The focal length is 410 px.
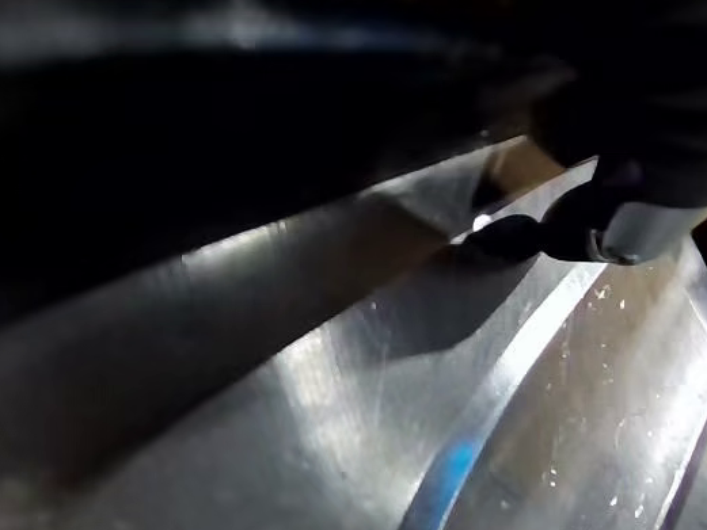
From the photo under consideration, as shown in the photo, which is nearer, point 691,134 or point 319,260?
point 691,134

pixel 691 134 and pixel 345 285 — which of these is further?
pixel 345 285

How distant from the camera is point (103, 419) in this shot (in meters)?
0.07

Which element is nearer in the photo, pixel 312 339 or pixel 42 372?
pixel 42 372

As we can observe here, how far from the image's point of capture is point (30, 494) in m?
0.07

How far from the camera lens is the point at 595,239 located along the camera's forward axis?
80 millimetres

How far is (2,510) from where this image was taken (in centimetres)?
6.5

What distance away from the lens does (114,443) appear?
0.223ft

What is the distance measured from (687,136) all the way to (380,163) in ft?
0.21

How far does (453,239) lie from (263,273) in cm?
4.9

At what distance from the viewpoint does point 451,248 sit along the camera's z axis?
0.11m

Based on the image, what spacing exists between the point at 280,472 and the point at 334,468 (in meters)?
0.01

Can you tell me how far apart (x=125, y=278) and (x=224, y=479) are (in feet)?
0.14

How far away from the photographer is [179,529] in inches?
3.03

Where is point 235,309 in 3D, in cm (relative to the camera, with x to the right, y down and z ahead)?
(-2.5, 1.0, 9.0)

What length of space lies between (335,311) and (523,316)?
0.184 feet

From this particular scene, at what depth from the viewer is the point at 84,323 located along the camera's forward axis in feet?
0.24

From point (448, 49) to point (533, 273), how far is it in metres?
0.07

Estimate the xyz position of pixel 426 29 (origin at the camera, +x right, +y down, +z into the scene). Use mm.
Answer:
(13, -40, 70)

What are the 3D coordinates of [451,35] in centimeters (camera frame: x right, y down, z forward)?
(1.7, -3.9, 7.1)

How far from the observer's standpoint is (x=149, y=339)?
0.08 metres
